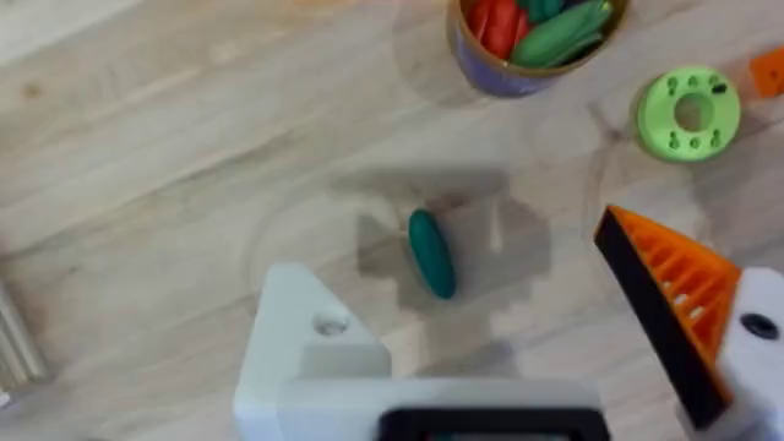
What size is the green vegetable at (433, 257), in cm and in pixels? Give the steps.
Physical size ≈ 9.3 cm
Edges: (415, 210), (448, 297)
Size in pixels = √((448 - 415)² + (297 - 210)²) = 93 px
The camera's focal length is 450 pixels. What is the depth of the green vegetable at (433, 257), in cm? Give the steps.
Depth = focal length · physical size / size in pixels = 450 · 9.3 / 93 = 45.0 cm
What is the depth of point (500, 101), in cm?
47.4
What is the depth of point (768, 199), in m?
0.450
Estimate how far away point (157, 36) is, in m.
0.500
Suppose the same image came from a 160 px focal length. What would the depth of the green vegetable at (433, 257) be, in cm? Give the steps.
Depth = focal length · physical size / size in pixels = 160 · 9.3 / 93 = 16.0 cm
